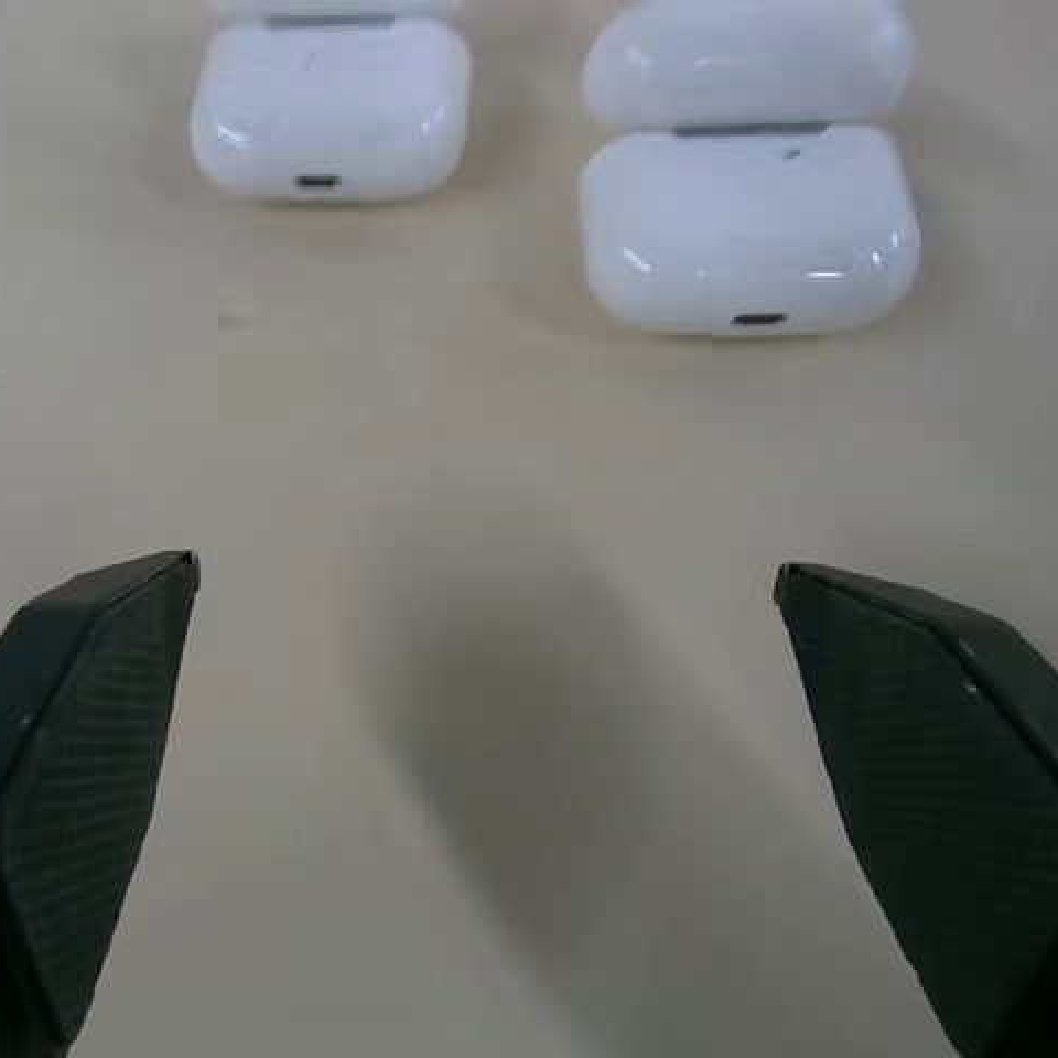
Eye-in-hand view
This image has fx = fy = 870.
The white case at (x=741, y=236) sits 138 mm from the camera.
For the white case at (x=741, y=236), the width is 33 mm.
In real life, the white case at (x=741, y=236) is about 53 mm long.
